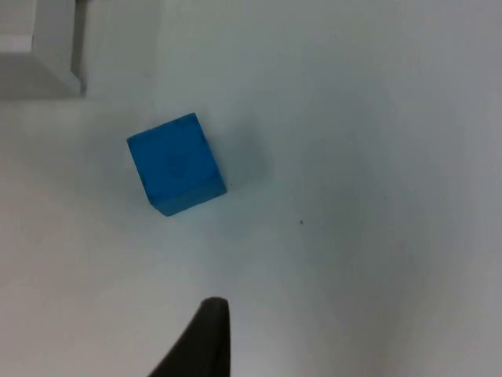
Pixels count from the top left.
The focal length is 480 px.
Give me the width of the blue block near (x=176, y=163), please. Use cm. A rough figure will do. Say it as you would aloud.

Five centimetres.

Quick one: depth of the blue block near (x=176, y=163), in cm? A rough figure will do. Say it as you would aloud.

Thirty-one centimetres.

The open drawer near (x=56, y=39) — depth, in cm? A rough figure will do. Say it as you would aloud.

Thirty-five centimetres.

